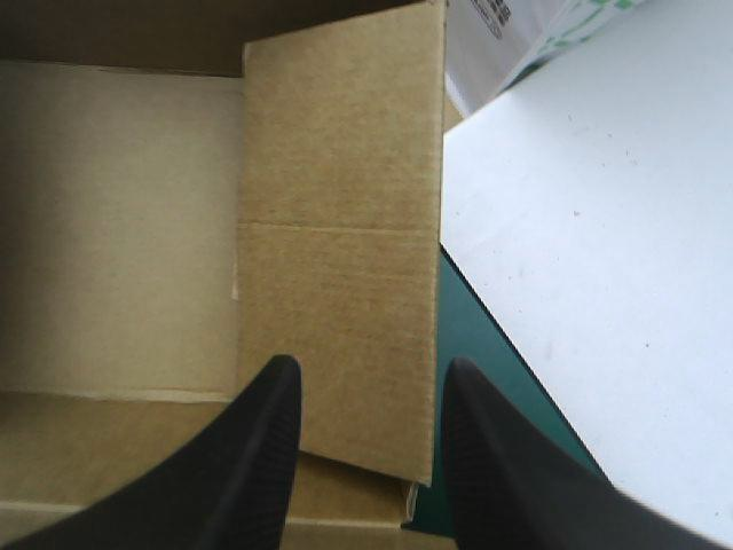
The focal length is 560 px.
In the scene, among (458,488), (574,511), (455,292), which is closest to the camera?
(574,511)

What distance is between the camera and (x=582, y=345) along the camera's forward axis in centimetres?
36.1

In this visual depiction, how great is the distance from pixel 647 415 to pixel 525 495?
13.06 inches

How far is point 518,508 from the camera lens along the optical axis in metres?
0.069

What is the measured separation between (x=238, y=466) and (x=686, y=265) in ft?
1.206

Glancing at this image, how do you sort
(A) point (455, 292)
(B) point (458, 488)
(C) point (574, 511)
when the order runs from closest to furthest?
(C) point (574, 511)
(B) point (458, 488)
(A) point (455, 292)

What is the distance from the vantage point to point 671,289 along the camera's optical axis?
1.200ft

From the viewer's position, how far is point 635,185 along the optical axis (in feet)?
1.233

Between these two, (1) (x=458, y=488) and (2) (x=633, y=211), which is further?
(2) (x=633, y=211)

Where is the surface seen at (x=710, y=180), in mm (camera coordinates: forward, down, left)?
(374, -45, -226)

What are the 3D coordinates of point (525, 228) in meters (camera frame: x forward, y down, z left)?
(0.372, -0.013, -0.105)

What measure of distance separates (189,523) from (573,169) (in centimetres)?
36.1

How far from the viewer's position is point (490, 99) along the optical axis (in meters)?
0.417

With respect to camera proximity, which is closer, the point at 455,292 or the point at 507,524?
the point at 507,524

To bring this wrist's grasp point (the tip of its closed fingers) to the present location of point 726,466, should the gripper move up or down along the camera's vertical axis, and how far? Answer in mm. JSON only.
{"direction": "down", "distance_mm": 103}

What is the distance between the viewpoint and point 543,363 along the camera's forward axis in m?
0.358

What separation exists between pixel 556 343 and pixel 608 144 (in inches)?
5.38

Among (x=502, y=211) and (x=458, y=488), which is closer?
(x=458, y=488)

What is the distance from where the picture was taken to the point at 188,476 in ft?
0.245

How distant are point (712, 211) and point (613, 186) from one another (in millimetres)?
65

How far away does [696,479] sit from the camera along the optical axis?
0.352 m

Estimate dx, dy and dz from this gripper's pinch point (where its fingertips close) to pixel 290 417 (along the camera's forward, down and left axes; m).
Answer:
(-0.016, -0.001, 0.015)

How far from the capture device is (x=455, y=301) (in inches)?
12.78

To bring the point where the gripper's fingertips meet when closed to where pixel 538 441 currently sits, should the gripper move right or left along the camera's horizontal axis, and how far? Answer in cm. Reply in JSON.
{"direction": "right", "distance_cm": 2.5}

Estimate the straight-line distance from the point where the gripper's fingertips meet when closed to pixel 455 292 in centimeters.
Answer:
20.9

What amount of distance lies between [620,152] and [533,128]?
2.33 inches

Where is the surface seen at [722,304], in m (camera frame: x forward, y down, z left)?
(0.364, 0.035, -0.227)
